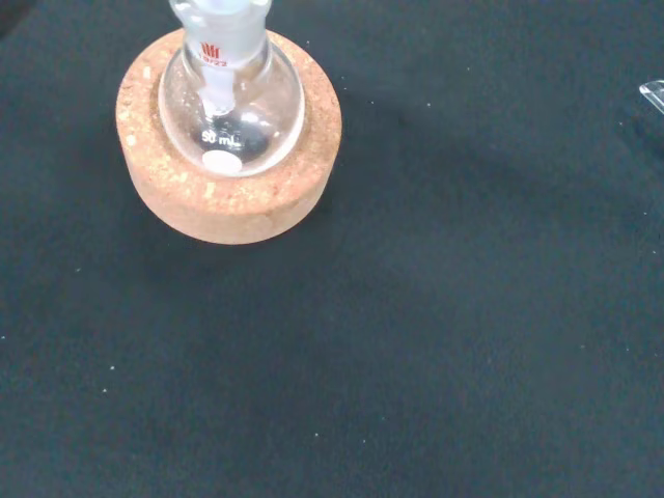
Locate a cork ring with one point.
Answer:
[228,214]

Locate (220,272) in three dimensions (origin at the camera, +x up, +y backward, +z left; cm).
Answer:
(-0.8, -23.4, 4.2)

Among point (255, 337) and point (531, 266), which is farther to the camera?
point (531, 266)

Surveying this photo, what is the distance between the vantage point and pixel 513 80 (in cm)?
29.1

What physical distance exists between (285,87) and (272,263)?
65 mm

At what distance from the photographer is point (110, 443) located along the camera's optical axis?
0.206 meters

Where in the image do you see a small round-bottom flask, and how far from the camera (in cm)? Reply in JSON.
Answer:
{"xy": [233, 115], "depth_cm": 20.6}

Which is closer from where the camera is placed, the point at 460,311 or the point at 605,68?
the point at 460,311

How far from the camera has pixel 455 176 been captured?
10.52 inches

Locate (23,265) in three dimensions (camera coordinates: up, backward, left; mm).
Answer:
(-5, -221, 108)

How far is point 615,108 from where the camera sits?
0.296 meters

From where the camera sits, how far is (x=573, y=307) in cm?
25.5

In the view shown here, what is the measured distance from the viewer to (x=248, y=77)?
0.644 feet

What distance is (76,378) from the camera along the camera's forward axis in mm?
212

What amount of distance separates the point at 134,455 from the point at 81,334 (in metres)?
0.045

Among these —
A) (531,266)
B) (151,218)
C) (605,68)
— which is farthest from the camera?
(605,68)

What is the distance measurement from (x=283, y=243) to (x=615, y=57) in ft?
0.626

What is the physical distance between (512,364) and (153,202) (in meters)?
0.146

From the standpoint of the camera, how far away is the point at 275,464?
0.699ft
